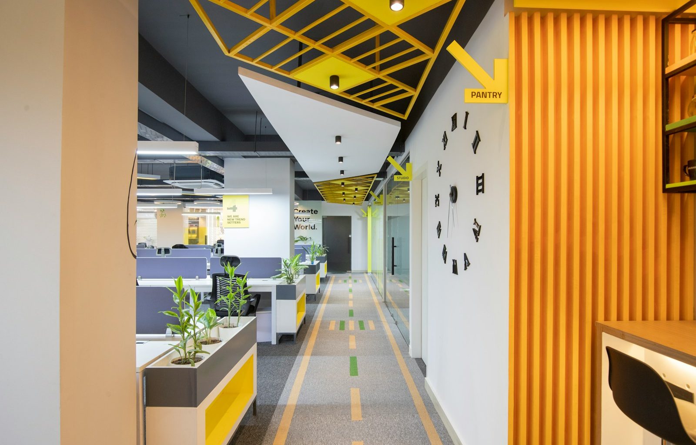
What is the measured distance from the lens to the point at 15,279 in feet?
4.55

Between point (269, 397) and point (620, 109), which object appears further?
point (269, 397)

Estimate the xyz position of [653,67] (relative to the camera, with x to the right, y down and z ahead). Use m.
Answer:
(1.63, -0.83, 1.89)

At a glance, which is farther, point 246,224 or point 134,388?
point 246,224

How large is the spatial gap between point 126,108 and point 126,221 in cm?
57

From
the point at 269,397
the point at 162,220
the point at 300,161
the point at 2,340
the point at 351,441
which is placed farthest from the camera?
the point at 162,220

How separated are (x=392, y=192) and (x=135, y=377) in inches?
236

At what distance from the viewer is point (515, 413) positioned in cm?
188

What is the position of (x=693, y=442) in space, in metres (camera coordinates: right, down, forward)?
(1.28, 0.82, 1.32)

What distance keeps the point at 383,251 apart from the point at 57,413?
25.0 ft

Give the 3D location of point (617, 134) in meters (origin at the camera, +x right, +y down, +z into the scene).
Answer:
(1.42, -0.47, 1.87)

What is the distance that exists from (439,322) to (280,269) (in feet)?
12.5

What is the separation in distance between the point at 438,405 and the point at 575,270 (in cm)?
199

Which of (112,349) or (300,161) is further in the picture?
(300,161)

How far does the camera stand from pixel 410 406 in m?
3.38

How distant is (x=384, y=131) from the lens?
14.3 ft

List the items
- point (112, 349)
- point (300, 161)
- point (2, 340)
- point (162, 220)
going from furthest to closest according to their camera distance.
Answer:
point (162, 220) > point (300, 161) > point (112, 349) > point (2, 340)

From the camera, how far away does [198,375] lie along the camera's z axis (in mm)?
2014

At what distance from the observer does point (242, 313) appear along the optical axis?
464cm

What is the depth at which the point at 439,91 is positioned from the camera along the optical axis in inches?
129

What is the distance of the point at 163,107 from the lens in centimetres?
424

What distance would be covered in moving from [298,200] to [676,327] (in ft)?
45.9

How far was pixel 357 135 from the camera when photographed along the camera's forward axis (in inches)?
180
